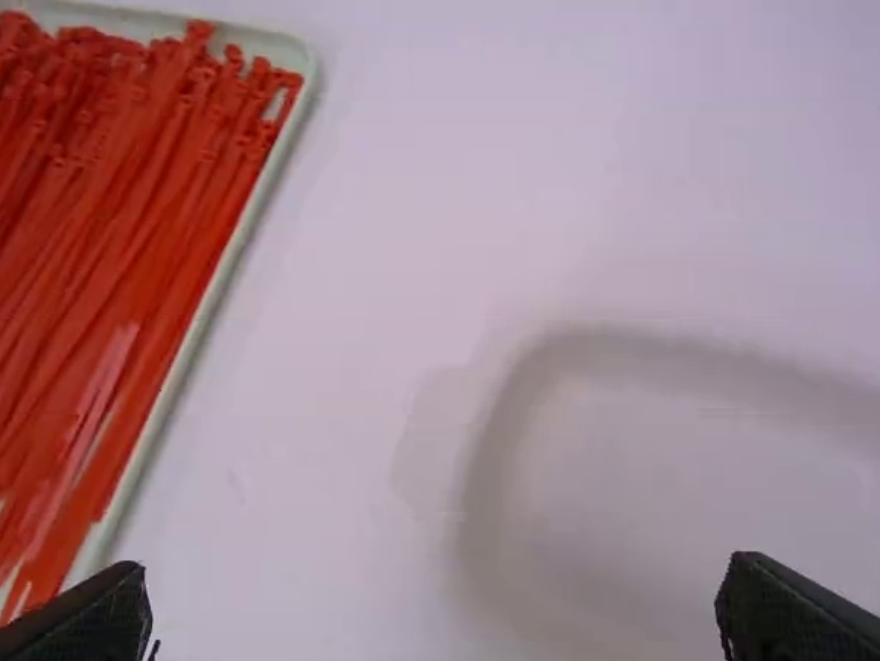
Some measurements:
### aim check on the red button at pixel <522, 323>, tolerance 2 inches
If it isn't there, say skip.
skip

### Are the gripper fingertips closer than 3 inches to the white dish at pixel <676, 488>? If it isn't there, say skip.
No.

